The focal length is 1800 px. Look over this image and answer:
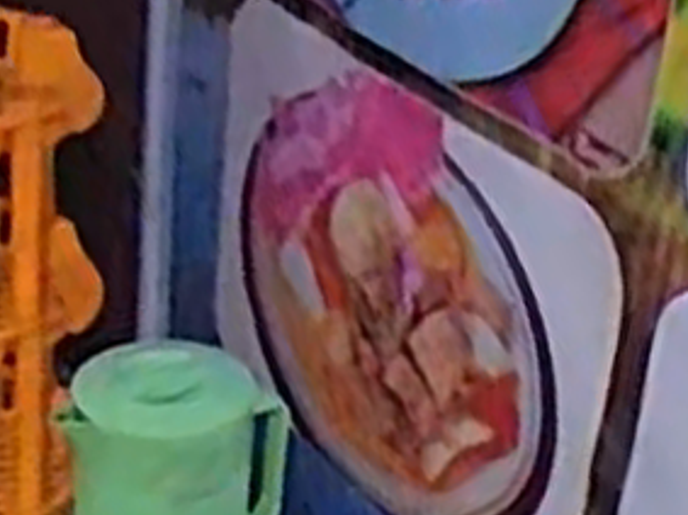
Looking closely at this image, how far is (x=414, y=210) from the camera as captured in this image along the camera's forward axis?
1578 mm

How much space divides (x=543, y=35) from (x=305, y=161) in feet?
1.276

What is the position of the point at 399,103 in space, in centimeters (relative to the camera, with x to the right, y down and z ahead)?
(4.9, -13.5, 157.5)

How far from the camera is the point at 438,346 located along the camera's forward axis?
5.272 ft

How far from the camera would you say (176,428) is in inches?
42.44

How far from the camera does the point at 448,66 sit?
4.975 feet

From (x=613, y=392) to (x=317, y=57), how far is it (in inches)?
17.46

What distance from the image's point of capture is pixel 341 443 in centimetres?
168.6

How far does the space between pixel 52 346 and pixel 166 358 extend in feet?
0.398

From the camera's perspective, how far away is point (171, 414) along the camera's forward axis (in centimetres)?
108.3

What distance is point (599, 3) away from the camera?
136.6 cm

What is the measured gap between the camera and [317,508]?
168.7cm

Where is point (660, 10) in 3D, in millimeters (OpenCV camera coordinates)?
(228, -178, 1292)

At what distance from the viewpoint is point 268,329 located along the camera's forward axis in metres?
1.880

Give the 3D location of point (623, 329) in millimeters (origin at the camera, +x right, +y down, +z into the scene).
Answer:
(216, 55, 1381)

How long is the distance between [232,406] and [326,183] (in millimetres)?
622
